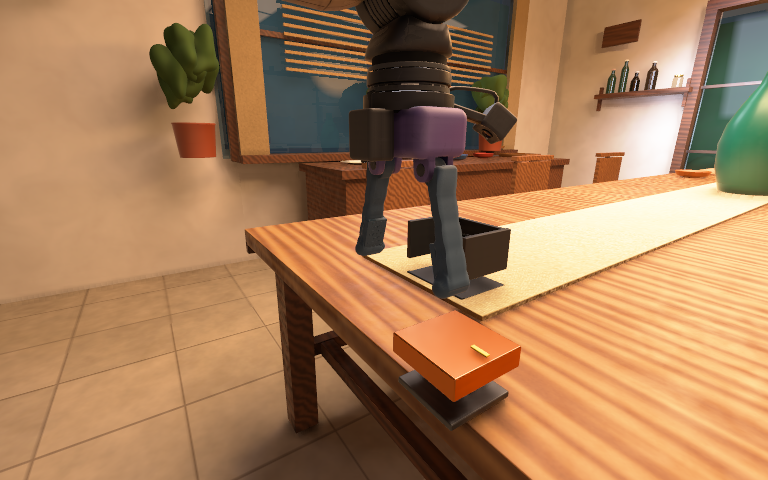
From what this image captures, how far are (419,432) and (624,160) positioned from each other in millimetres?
4851

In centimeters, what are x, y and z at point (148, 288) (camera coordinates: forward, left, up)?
(250.6, 168.5, -34.7)

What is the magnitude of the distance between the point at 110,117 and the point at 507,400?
9.665 ft

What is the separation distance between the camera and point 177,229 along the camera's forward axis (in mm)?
2721

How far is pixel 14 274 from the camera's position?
2263 mm

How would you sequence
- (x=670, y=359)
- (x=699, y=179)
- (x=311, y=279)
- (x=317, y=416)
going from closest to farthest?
1. (x=670, y=359)
2. (x=311, y=279)
3. (x=317, y=416)
4. (x=699, y=179)

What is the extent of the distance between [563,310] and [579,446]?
0.995 feet

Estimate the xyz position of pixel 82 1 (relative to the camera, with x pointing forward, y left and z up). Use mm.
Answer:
(2144, 1845, 1460)

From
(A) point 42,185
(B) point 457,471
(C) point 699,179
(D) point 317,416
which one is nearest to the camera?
(B) point 457,471

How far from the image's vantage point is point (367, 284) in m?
0.708

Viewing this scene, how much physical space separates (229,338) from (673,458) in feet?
6.373

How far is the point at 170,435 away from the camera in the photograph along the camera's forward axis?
4.185 feet

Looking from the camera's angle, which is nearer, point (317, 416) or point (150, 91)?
point (317, 416)

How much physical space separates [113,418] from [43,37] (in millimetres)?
2262

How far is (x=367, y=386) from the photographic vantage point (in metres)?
1.048

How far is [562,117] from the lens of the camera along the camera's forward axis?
4.994 metres

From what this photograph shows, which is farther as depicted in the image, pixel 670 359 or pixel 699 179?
pixel 699 179

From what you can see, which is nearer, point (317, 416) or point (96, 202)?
point (317, 416)

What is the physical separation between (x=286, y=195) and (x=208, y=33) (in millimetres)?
1348

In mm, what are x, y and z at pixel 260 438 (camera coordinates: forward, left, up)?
(1265, 446, -717)

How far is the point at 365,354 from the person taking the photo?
0.537m

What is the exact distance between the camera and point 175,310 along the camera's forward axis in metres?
2.192

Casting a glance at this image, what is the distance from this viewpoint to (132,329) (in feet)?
6.475
